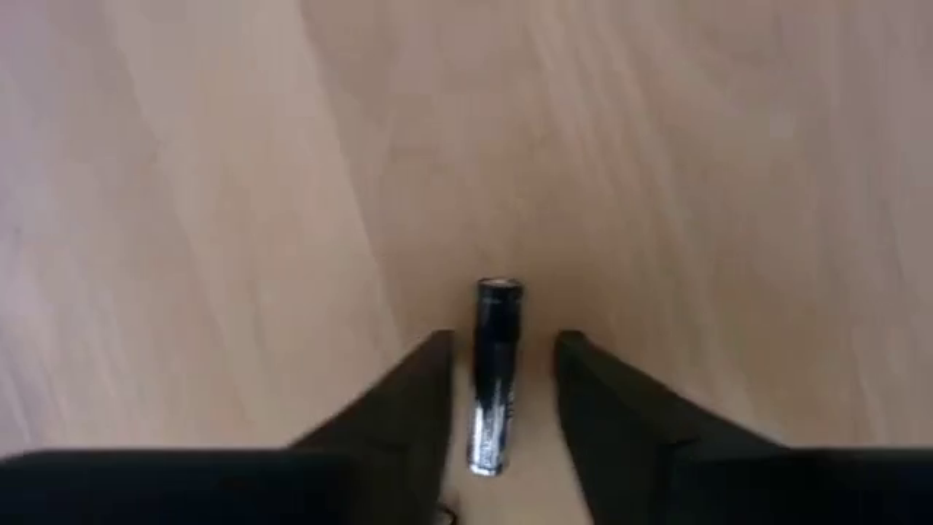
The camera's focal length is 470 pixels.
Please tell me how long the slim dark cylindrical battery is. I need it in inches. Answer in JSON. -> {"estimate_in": 1.5}
